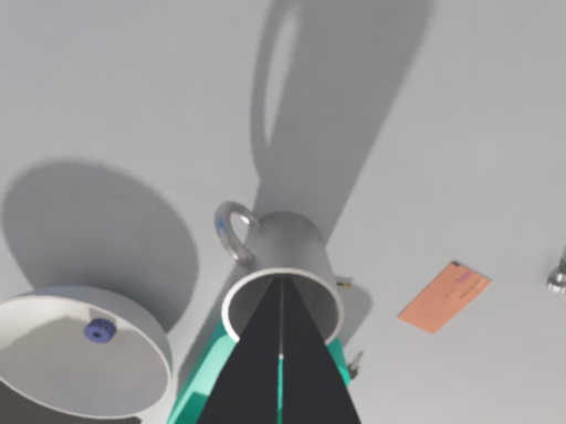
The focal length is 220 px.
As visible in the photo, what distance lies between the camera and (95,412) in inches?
9.69

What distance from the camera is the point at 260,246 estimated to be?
15.0 centimetres

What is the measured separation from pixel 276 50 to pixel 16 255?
31.2cm

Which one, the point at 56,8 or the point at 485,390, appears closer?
the point at 56,8

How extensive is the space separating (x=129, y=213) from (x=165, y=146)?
2.92 inches

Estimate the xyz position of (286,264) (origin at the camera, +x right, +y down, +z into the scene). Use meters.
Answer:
(0.002, 0.030, 0.127)

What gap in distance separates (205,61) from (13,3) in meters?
0.12

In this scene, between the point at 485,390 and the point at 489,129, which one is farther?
the point at 485,390

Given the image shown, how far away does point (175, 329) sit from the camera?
10.18 inches

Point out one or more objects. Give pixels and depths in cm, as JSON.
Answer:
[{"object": "key", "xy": [353, 367], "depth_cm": 27.6}, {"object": "bolt", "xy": [558, 277], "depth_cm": 21.3}, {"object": "mug", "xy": [278, 253], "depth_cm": 13.7}, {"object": "gear", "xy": [100, 330], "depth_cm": 24.0}, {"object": "bowl", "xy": [77, 364], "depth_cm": 25.9}, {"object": "card", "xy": [443, 297], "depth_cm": 23.4}]

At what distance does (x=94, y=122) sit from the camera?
17.2 centimetres

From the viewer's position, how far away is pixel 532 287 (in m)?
0.23

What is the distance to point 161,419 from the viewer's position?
33.2cm

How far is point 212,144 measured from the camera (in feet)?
0.58

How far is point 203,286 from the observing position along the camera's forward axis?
0.23m

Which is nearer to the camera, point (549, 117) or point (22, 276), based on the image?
point (549, 117)

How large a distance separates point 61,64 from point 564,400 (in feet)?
2.19

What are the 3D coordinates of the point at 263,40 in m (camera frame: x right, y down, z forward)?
(-0.013, -0.117, 0.151)
